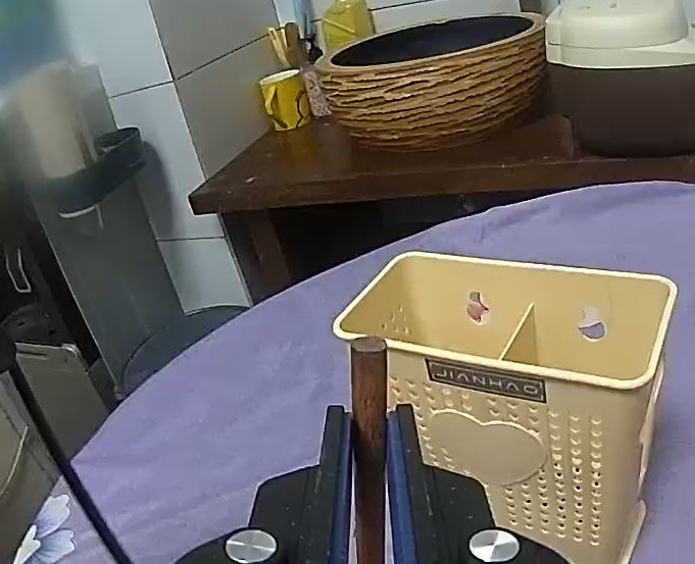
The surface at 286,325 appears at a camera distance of 58.4 cm.
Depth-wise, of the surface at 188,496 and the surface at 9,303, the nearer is the surface at 188,496.
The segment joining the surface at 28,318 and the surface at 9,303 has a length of 4.9 cm.
